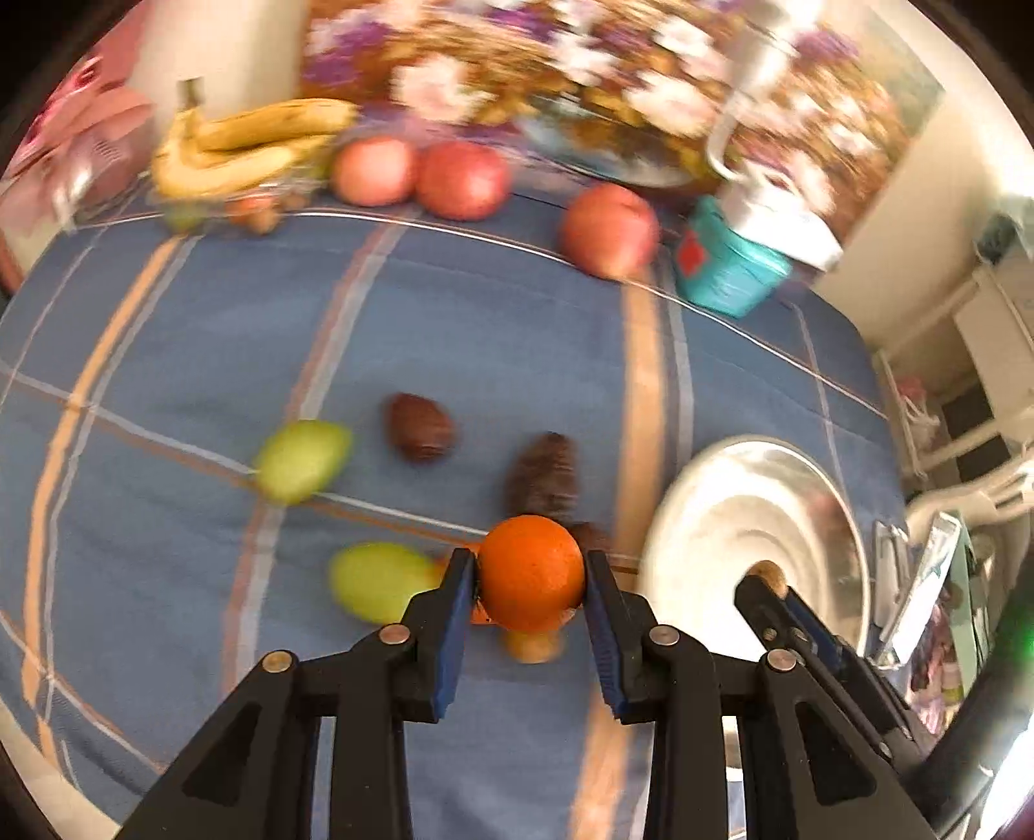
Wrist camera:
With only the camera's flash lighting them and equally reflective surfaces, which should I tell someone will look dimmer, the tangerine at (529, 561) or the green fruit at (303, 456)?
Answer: the green fruit
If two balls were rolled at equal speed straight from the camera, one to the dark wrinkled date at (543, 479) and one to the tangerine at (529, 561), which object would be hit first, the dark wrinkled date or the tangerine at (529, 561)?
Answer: the tangerine
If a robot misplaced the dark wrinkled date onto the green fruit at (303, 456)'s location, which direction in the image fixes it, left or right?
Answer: right
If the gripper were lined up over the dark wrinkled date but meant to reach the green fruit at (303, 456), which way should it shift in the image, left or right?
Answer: left
